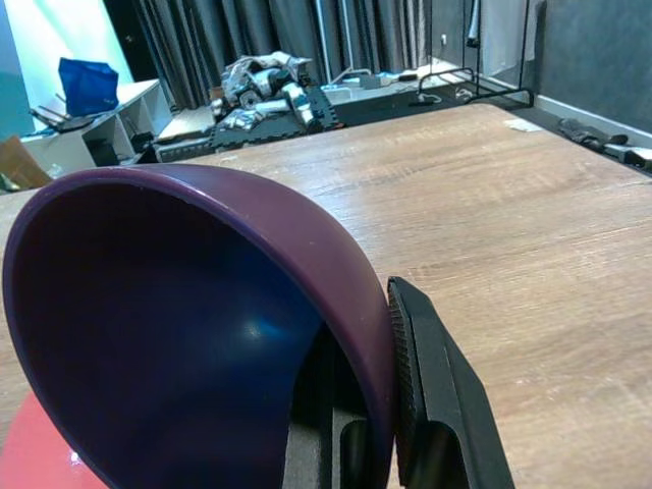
Locate a purple cup with one point.
(x=193, y=336)
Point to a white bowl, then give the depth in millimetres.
not in this picture
